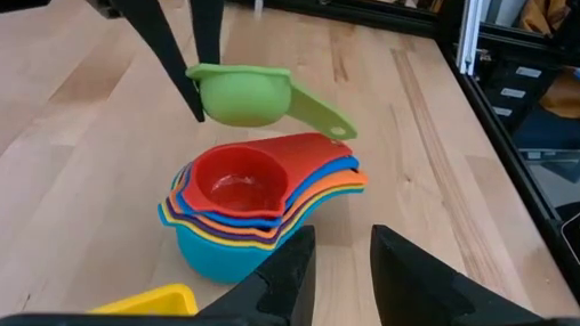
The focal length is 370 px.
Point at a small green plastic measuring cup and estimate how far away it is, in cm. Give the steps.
Position in the image: (251, 95)
Edges: (269, 123), (276, 69)
Size in the image = √((276 - 269)² + (123 - 69)²) = 54 px
True size ≈ 2.8 cm
Distance = focal length · true size / size in the image = 370 · 2.8 / 54 = 19.2 cm
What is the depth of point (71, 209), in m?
0.268
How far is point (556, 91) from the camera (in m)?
0.997
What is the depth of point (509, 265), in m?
0.308
